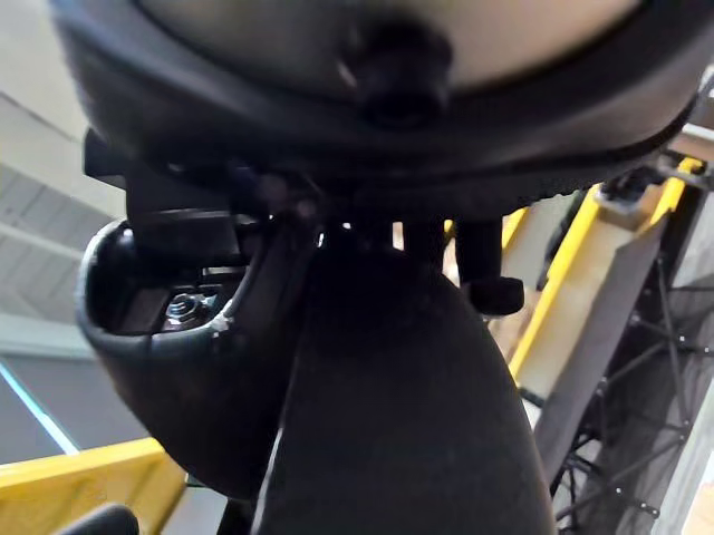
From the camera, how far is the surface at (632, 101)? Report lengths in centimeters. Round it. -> 5
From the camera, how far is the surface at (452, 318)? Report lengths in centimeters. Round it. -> 7
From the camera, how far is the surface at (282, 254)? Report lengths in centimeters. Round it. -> 6
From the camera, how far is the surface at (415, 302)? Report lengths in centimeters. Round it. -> 7
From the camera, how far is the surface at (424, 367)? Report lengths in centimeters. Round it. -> 6
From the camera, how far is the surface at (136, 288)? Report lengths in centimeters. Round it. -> 6
